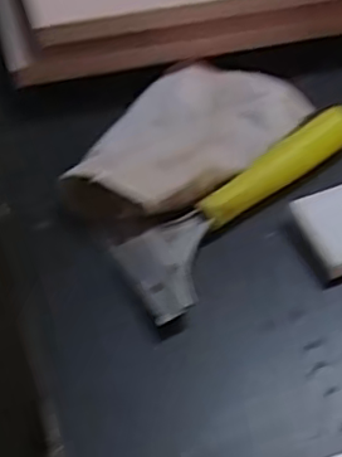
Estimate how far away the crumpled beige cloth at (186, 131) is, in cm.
51.9
